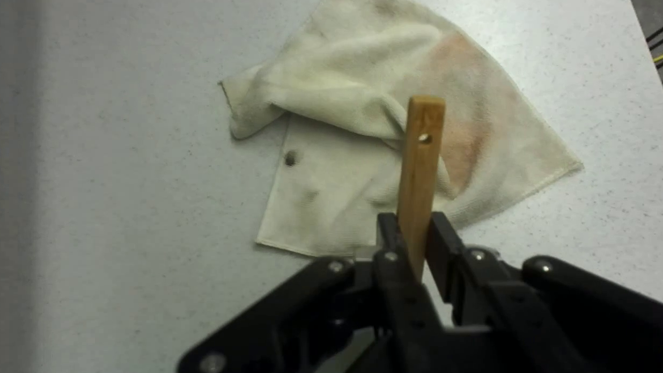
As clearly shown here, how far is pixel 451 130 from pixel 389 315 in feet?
0.914

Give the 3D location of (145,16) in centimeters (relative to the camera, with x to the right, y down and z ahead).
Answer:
(-20.1, -18.4, 42.9)

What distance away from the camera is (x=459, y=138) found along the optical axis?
341mm

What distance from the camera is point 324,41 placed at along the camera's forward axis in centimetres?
37.8

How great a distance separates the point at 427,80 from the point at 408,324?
304mm

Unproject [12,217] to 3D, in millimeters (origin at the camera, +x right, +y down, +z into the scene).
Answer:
(-325, 32, 405)

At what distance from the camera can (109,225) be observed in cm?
38.5

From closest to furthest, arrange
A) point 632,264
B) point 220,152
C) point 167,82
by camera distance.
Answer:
point 632,264 → point 220,152 → point 167,82

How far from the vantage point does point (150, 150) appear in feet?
1.294

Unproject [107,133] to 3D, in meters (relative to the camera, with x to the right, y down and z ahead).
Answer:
(-0.230, -0.054, 0.407)

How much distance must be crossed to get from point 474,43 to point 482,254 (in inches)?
11.15

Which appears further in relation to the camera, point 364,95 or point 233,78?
point 233,78

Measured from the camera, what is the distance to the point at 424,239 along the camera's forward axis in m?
0.164

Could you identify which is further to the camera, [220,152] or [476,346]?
[220,152]

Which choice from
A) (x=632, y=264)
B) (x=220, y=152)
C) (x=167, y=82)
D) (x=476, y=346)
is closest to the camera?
(x=476, y=346)

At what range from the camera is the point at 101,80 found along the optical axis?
0.421 m

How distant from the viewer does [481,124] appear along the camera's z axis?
1.092 feet

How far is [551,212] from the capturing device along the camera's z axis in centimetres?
31.8

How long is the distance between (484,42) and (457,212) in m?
0.162

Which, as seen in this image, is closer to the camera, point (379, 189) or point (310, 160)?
point (379, 189)

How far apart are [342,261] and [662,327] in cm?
8.1

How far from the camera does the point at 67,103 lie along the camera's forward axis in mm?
423

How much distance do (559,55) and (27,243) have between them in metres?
0.535
